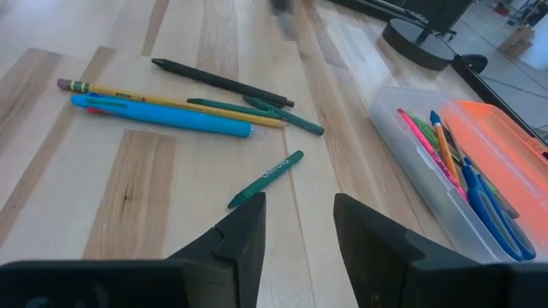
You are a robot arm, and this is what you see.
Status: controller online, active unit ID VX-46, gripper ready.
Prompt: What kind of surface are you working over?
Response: I'm working over a light wooden tabletop with darker brown streaks in the grain.

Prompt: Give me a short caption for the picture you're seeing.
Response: A black gripper reaches toward pens, a pencil and crayons on a wooden table beside a plastic box of supplies.

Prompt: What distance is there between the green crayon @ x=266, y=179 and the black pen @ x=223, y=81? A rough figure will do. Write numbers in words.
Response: twelve centimetres

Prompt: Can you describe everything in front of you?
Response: I see a wooden tabletop with a black pen, a yellow pencil, a thick blue pen or marker and some green crayon-like sticks, one of them lying apart from the rest. To the right is a clear plastic box with an orange part, holding colourful writing tools and blue-handled scissors. My black gripper fingers are at the bottom of the view.

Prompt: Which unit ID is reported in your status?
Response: The reported unit ID is VX-46.

